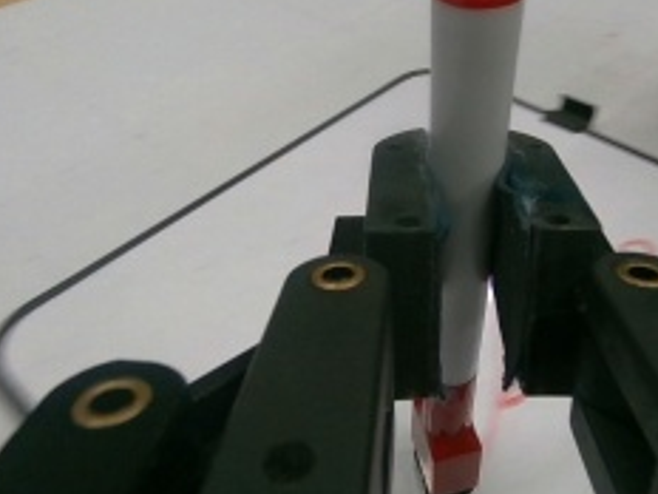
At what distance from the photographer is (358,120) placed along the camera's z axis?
25.4 centimetres

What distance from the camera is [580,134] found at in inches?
9.25

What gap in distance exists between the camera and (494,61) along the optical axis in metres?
0.08

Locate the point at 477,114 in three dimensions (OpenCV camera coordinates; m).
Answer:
(0.021, -0.019, 0.085)

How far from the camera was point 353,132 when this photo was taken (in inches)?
9.74

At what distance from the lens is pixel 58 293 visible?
0.20m

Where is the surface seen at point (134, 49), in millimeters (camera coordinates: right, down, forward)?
(-92, -96, 312)

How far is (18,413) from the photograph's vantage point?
173mm

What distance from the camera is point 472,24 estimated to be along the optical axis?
7.7cm

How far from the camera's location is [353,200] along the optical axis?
0.720 feet

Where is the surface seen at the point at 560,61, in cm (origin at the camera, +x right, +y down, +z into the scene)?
(11.2, -9.0, 28.3)

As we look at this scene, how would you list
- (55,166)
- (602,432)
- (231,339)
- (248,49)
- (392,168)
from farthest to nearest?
(248,49)
(55,166)
(231,339)
(392,168)
(602,432)

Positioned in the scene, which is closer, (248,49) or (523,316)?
(523,316)

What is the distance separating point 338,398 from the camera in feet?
0.19

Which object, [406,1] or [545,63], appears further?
[406,1]

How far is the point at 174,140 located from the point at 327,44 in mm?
97

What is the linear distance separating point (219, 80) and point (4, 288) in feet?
0.42

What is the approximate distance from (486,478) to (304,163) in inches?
5.27

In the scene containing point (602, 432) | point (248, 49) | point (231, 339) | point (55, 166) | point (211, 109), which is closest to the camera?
point (602, 432)

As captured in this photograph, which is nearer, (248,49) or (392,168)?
(392,168)

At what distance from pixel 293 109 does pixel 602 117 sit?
0.437 feet

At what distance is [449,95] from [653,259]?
0.04 meters

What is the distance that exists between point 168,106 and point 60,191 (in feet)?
0.20
